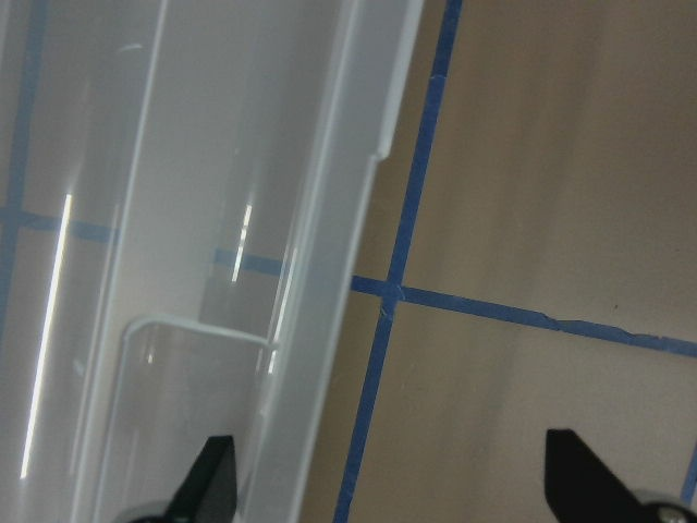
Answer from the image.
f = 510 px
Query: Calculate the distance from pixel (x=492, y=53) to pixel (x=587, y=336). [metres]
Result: About 0.192m, straight-line.
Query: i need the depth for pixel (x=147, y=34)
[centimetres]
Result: I'd say 29.9cm.
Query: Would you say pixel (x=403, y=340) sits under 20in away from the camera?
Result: yes
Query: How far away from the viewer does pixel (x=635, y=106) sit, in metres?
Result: Roughly 0.319m from the viewpoint.
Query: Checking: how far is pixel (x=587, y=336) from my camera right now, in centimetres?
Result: 33.6cm.
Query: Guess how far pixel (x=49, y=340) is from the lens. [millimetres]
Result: The depth is 318mm.
